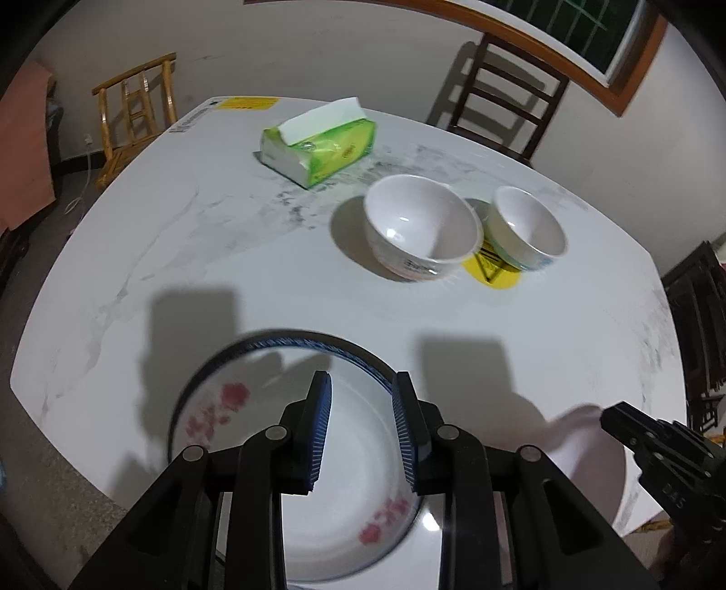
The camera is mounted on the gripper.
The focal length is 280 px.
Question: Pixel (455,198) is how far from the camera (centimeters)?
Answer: 26.7 cm.

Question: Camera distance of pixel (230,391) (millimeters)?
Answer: 180 mm.

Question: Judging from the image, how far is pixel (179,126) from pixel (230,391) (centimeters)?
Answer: 53.3 cm.

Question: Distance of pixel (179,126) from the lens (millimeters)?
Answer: 376 mm.

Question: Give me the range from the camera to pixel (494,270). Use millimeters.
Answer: 311 mm.

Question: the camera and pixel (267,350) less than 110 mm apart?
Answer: Nope.

